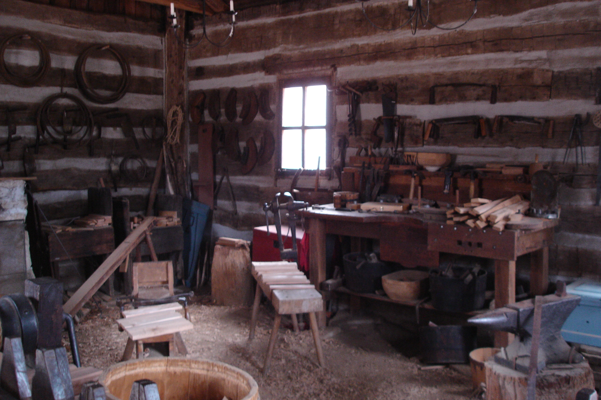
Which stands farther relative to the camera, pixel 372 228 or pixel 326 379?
pixel 372 228

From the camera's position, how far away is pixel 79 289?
4465 millimetres

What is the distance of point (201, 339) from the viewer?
4750mm

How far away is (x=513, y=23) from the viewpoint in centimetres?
449

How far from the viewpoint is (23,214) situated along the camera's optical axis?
4.61 meters

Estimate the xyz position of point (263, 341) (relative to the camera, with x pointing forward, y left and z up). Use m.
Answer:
(4.67, 0.34, -1.30)

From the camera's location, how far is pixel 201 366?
6.89ft

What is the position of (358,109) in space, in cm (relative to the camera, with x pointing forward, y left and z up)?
(545, -63, 98)

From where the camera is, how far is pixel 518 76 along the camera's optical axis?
448 centimetres

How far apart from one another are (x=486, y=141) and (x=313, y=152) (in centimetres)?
202

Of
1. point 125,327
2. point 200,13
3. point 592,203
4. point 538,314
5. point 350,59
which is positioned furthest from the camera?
point 200,13

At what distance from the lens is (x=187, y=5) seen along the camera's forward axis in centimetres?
630

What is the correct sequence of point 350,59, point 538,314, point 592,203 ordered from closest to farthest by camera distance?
1. point 538,314
2. point 592,203
3. point 350,59

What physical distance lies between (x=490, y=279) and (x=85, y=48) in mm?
5351

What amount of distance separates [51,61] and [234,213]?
2.84 meters

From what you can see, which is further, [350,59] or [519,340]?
[350,59]

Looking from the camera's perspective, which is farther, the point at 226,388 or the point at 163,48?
the point at 163,48

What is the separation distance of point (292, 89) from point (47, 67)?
2.85 metres

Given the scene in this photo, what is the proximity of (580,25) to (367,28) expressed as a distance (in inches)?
80.6

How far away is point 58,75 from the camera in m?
6.03

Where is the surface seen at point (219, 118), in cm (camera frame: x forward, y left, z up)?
(675, 108, 109)

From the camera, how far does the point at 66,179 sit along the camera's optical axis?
6.12m

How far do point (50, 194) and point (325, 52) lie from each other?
3.64 m
